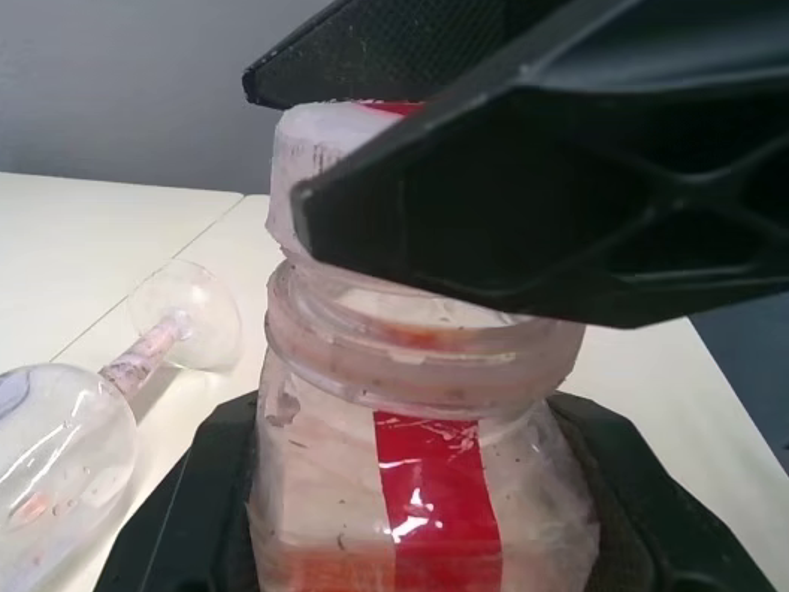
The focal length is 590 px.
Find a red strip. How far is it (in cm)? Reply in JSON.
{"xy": [443, 520], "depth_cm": 6.1}
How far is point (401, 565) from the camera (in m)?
0.060
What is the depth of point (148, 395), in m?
0.316
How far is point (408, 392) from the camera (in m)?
0.063
